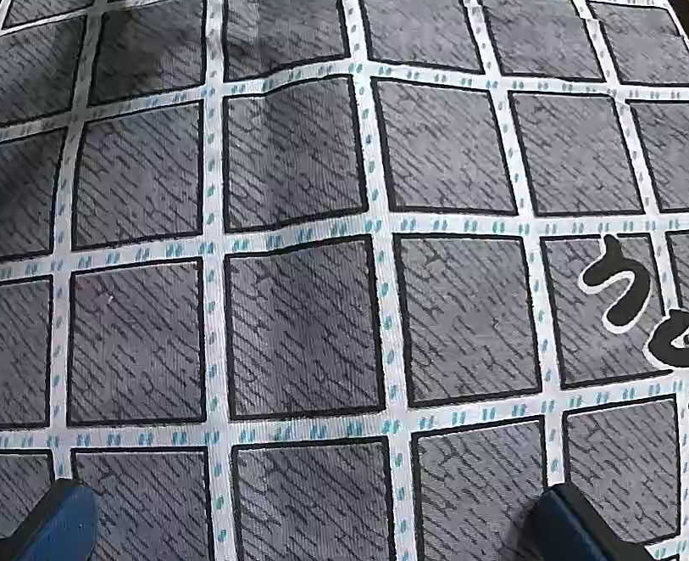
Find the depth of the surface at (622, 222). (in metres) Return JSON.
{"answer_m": 0.190}
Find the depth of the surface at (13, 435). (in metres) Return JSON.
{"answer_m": 0.161}
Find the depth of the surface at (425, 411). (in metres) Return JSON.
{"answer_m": 0.169}
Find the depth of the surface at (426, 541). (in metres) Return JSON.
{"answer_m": 0.160}
